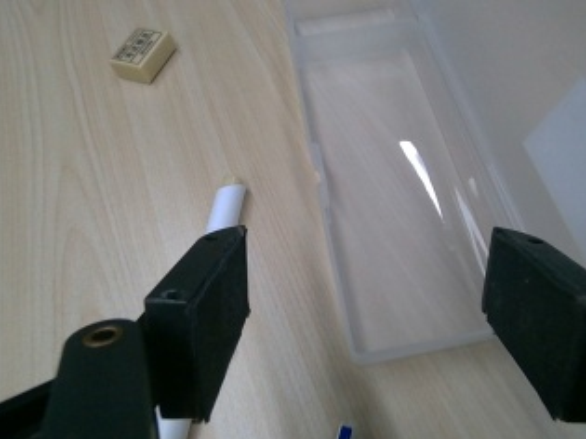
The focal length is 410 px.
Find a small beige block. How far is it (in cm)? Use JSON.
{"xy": [146, 51], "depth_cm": 22.9}
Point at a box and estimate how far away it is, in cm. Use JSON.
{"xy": [499, 116], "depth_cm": 17.1}
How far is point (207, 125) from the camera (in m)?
0.22
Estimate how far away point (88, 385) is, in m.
0.06
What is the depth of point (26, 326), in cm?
17.0
